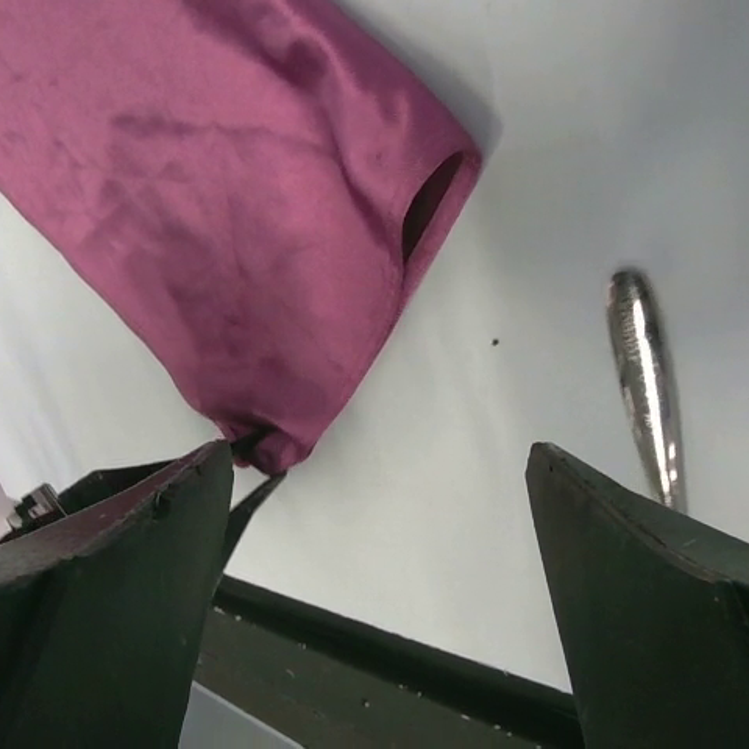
| required lateral move for the cloth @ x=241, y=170 | left |
| the silver utensil @ x=646, y=383 left/right of gripper | right |
| estimated depth of the silver utensil @ x=646, y=383 | 21 cm |
| fingertips to the cloth along approach axis | 18 cm |
